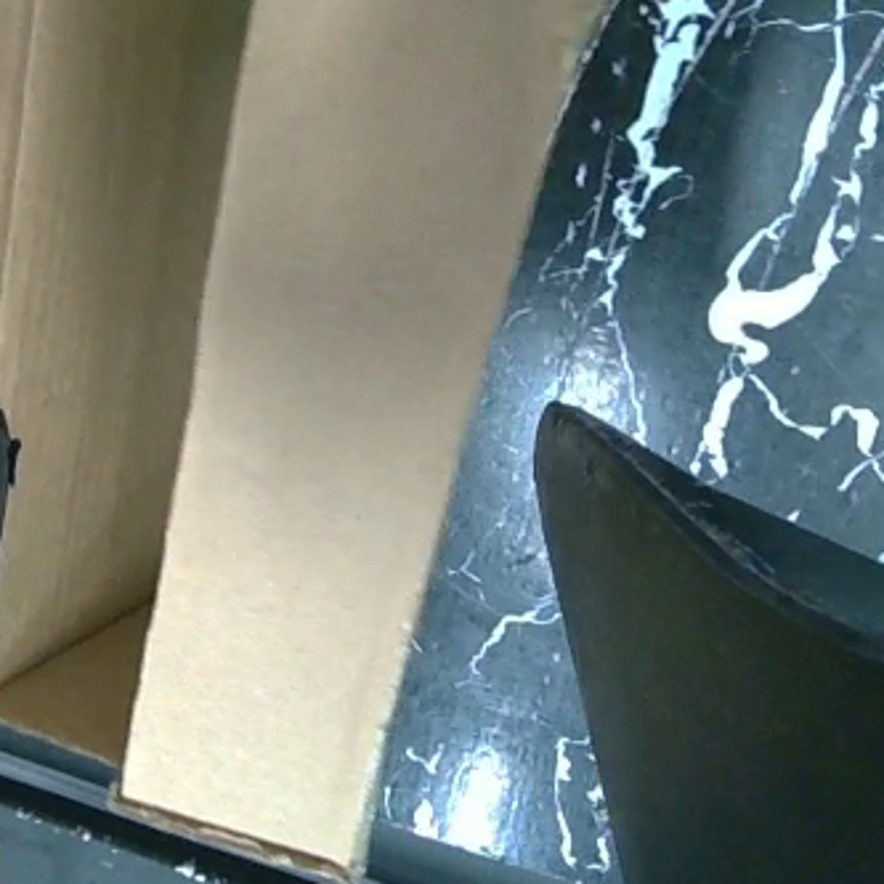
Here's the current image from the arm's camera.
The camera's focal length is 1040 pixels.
> Tell me the sideways offset of the box seen at (57,171) relative to the end effector. Use centimetres.
Should be 4.1 centimeters left.
> How far does the arm still need to advance before the fingertips are even with the box seen at (57,171) (centimetres)?
6.1 centimeters or so.
